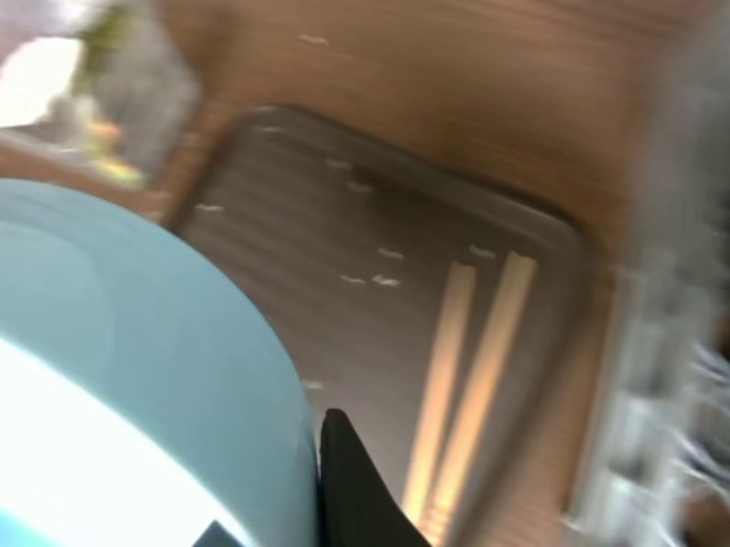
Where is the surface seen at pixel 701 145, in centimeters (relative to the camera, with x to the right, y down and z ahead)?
(17.6, -6.8, 27.9)

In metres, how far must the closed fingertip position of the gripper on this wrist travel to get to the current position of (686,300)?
0.227

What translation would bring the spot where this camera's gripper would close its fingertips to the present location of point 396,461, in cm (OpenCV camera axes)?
(3.0, 8.7, 22.8)

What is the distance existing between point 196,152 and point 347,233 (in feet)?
0.486

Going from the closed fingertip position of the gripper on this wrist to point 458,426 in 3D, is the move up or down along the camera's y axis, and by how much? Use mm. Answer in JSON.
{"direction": "down", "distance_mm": 62}

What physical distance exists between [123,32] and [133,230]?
300 mm

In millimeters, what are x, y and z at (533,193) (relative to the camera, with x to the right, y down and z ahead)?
(114, -55, 351)

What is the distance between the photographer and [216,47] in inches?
16.36

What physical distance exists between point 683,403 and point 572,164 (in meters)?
0.180

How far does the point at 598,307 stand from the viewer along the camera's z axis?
1.070 ft

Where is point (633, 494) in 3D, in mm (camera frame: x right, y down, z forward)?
(127, 105, 248)

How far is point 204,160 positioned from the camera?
15.41 inches

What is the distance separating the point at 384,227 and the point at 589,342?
0.151 metres

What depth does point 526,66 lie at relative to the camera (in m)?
0.372

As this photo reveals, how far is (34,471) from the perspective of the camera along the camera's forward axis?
0.102 metres

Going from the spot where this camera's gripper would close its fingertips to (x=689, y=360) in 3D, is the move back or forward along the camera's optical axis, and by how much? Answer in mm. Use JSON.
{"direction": "forward", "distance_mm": 143}

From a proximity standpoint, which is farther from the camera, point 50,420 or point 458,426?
point 458,426

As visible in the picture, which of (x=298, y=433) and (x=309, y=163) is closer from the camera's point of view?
(x=298, y=433)

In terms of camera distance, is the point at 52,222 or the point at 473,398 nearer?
the point at 52,222

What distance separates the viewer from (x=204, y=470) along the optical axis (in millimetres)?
56

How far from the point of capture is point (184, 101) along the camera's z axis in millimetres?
391

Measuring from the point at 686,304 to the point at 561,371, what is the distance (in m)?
0.090

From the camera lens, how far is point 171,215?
1.264 feet

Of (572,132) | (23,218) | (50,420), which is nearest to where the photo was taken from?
(23,218)

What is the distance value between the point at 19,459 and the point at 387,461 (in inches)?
9.92

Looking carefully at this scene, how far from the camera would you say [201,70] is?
412mm

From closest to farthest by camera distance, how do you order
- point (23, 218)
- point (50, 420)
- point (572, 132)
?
point (23, 218)
point (50, 420)
point (572, 132)
